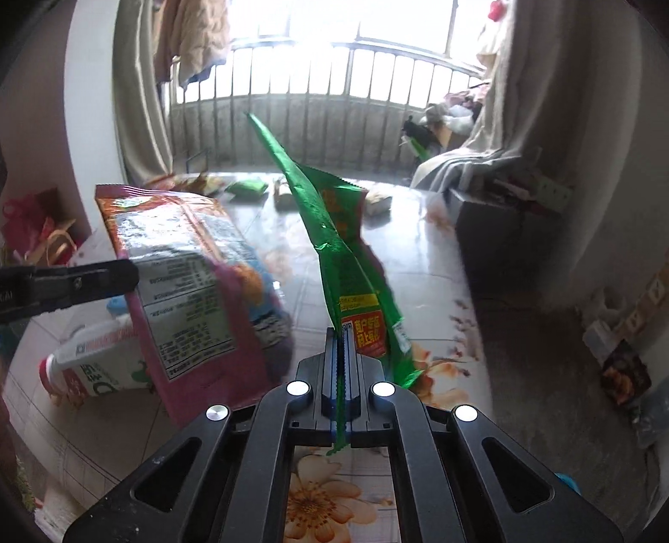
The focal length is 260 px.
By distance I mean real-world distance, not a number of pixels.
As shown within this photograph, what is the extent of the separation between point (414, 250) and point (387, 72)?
1837 mm

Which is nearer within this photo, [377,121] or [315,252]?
[315,252]

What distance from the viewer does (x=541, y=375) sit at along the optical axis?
67.0cm

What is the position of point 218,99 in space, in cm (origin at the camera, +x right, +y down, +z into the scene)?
(-93.1, -135.6, 159.5)

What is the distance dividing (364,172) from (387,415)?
6.735ft

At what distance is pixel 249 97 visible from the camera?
1611mm

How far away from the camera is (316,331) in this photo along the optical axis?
0.246 metres

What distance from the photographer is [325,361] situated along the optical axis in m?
0.092

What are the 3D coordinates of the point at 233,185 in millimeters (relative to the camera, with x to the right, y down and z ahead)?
(-189, -161, 446)

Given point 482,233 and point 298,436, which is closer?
point 298,436

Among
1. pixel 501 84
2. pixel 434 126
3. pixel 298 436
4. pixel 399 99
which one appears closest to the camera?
pixel 298 436

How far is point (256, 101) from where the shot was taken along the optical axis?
163.7cm

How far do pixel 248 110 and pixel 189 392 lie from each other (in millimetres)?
2127

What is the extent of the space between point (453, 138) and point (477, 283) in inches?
29.87

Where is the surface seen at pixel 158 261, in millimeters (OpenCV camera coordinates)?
(-105, -6, 131)

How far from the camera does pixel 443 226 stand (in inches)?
17.15

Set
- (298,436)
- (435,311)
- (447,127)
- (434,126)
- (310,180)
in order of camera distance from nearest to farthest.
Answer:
(298,436), (310,180), (435,311), (447,127), (434,126)

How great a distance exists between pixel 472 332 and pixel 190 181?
0.544m

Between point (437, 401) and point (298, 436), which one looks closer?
point (298, 436)

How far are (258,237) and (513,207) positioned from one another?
2.780 ft

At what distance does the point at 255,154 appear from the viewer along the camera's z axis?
1.928m

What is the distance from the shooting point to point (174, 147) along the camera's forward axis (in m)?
1.796

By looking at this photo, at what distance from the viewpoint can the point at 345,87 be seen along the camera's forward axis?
157.9 cm
